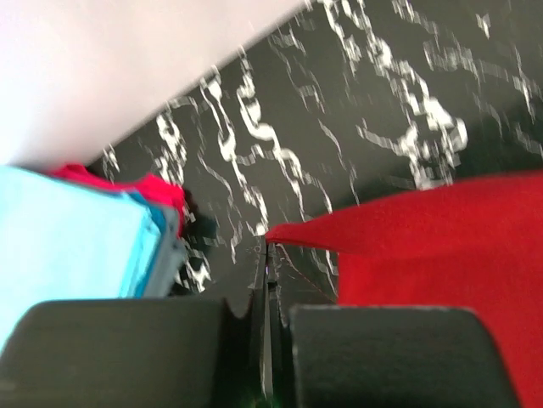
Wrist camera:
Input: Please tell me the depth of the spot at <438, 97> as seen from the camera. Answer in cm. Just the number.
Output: 28.8
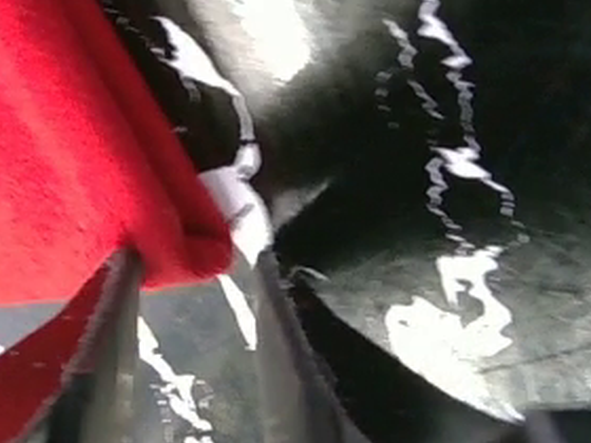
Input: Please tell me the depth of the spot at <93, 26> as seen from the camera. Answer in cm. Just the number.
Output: 13.1
